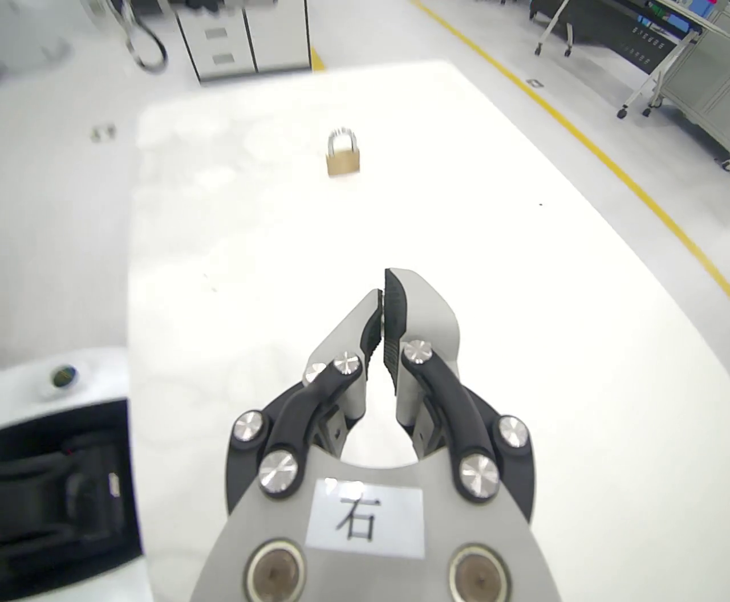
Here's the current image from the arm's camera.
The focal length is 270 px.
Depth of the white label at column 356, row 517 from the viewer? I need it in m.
It's about 0.050 m away.
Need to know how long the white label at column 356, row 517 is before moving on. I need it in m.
around 0.021 m
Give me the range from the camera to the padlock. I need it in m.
Depth: 0.358 m.
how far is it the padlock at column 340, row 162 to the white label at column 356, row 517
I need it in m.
Roughly 0.374 m.
